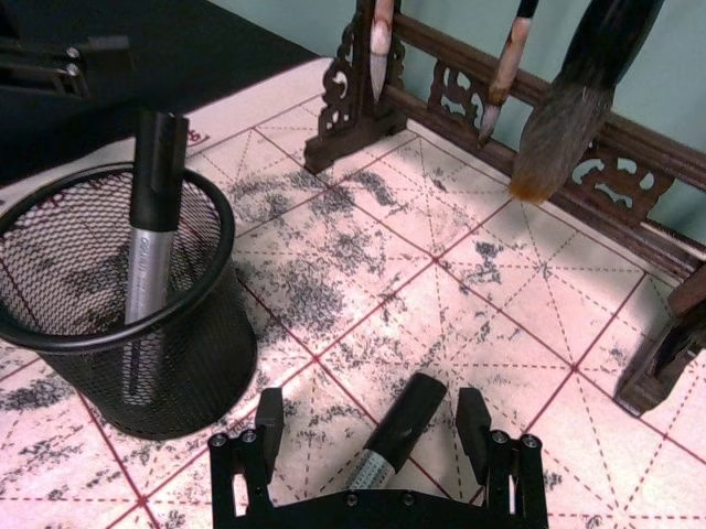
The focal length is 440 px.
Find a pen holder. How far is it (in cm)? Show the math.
Pixel: (64, 237)
Endpoints: (96, 167), (146, 437)
Apparent size = sqrt((146 - 96)^2 + (437 - 167)^2) = 275 px
True size: about 12.2 cm
Depth = focal length * true size / apparent size = 440 * 12.2 / 275 = 19.5 cm
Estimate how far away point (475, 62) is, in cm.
23.4
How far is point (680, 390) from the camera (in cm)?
22.8
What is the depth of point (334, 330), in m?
0.243
